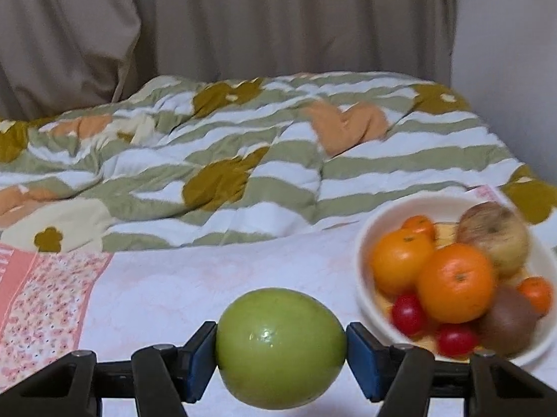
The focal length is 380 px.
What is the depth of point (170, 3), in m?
1.07
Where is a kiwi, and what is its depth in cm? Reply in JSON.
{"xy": [505, 329], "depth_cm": 23.8}
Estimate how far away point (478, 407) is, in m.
0.06
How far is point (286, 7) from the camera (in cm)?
114.6
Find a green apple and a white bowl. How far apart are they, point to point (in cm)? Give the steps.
Green apple: pixel (282, 347), depth ≈ 11.9 cm
White bowl: pixel (443, 207), depth ≈ 36.0 cm
Gap in the image plane ≈ 18.2 cm
Depth gap = 36.0 - 11.9 = 24.1 cm
Straight-line distance = √(gap in the image plane² + depth gap²) = √(18.2² + 24.1²) = 30.2 cm
